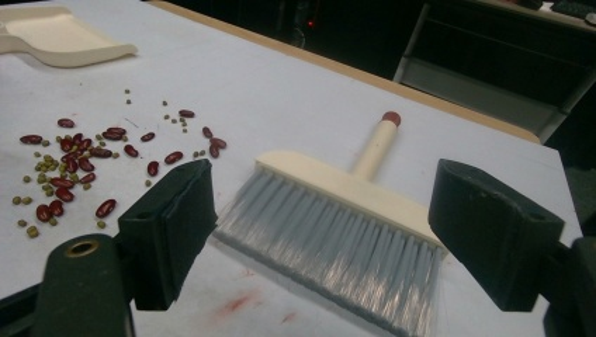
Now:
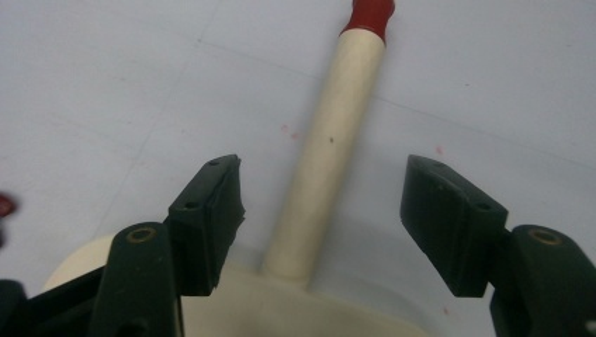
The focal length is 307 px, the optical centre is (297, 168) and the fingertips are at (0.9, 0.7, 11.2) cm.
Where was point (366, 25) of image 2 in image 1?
[390, 120]
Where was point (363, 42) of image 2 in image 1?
[389, 126]
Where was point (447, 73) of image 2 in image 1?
[428, 150]
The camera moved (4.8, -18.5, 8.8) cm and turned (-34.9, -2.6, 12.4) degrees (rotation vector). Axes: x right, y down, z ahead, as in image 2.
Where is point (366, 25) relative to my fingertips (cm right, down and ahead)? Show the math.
Match in image 1: (390, 120)
Lens distortion: small
With the camera's turn undone = (390, 120) rotated by (34.9, 2.6, -12.4) degrees = (403, -163)
Parallax in y = -163 - 25 = -188 px
Pixels from centre = -163 - 168 = -331 px
Depth = (focal length × move down - pixels from centre × move ahead) / parallax = (307 × (-18.5) - (-331) × 8.8) / (-188) = (-5679.5 - (-2912.8)) / (-188) = -2766.7 / (-188) = 14.7 cm
Right of the camera = (x - centre x) × depth / focal length = (366 - 297) × 14.7 / 307 = 3.3 cm
Down from the camera = (y - centre y) × depth / focal length = (25 - 168) × 14.7 / 307 = -6.8 cm
From the fingertips = (right, down, depth) - fingertips = (3.3, -6.8, 14.7) - (0.9, 0.7, 11.2) = (2.4, -7.5, 3.5) cm
Is that point where the fingertips would close? no
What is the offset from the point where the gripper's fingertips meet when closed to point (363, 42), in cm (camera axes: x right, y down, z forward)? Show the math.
Match in image 1: (389, 126)
Lens distortion: small
With the camera's turn undone = (389, 126) rotated by (34.9, 2.6, -12.4) degrees = (401, -150)
Parallax in y = -150 - 42 = -192 px
Pixels from centre = -150 - 168 = -318 px
Depth = (focal length × move down - pixels from centre × move ahead) / parallax = (307 × (-18.5) - (-318) × 8.8) / (-192) = (-5679.5 - (-2798.4)) / (-192) = -2881.1 / (-192) = 15.0 cm
Right of the camera = (x - centre x) × depth / focal length = (363 - 297) × 15.0 / 307 = 3.2 cm
Down from the camera = (y - centre y) × depth / focal length = (42 - 168) × 15.0 / 307 = -6.2 cm
From the fingertips = (right, down, depth) - fingertips = (3.2, -6.2, 15.0) - (0.9, 0.7, 11.2) = (2.3, -6.9, 3.8) cm
Is that point where the fingertips would close? no
